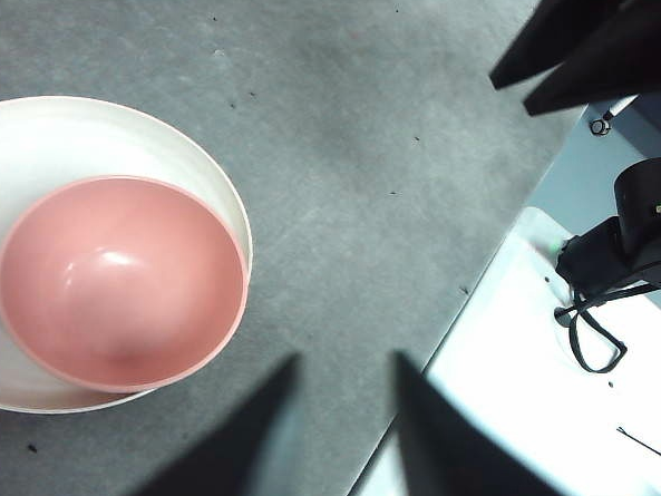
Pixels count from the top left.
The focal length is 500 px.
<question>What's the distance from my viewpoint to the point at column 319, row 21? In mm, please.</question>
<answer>516 mm</answer>
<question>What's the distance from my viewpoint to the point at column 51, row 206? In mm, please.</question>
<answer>229 mm</answer>
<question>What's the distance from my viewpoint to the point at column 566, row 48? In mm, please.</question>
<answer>202 mm</answer>
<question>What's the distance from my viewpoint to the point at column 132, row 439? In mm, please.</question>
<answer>284 mm</answer>
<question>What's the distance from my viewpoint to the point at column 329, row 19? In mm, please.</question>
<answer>525 mm</answer>
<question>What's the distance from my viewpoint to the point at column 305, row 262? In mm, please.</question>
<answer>380 mm</answer>
